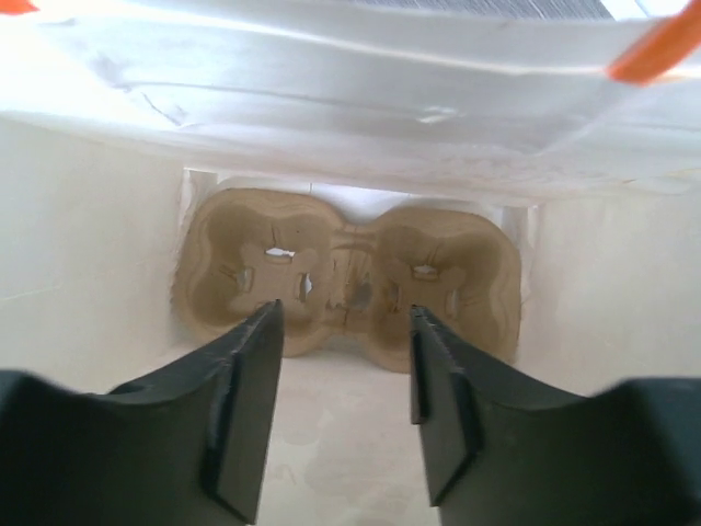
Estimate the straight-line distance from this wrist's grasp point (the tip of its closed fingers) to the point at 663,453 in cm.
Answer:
12.0

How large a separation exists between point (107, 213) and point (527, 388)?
0.21 m

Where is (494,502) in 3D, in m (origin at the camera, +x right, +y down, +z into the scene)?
(0.022, 0.037, 0.066)

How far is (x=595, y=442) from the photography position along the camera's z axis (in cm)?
4.1

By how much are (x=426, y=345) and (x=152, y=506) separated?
71 mm

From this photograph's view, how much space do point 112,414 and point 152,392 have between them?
0.03 meters

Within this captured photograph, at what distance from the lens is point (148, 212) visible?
0.24 metres

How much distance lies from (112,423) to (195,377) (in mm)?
36

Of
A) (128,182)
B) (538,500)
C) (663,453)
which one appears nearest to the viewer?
(663,453)

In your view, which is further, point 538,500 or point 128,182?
point 128,182

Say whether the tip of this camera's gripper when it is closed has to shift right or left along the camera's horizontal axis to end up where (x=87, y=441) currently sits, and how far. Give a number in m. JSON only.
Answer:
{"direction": "left", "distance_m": 0.025}

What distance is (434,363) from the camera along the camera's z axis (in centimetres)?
10.0

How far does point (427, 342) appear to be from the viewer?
0.11 meters

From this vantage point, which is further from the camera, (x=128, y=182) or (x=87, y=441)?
(x=128, y=182)

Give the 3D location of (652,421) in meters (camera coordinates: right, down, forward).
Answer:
(0.024, 0.013, 0.033)

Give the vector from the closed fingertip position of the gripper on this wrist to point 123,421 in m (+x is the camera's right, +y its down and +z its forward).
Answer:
(-0.022, -0.001, -0.103)

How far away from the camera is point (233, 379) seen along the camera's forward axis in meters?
0.09

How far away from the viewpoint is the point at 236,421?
0.09 m

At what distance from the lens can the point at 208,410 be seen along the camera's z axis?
2.82 inches

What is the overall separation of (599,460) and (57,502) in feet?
0.17

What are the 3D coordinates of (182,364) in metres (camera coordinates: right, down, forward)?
(-0.036, 0.022, 0.090)

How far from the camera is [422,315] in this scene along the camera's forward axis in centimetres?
13.0

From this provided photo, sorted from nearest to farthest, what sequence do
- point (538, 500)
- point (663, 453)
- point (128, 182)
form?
point (663, 453) → point (538, 500) → point (128, 182)

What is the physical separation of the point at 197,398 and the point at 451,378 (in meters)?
0.05

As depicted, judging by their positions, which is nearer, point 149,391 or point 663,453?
point 663,453

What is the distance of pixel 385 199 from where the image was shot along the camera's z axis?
1.017 feet

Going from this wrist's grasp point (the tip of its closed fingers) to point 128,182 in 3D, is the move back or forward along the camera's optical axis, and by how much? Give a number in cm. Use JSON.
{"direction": "forward", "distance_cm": 7.5}
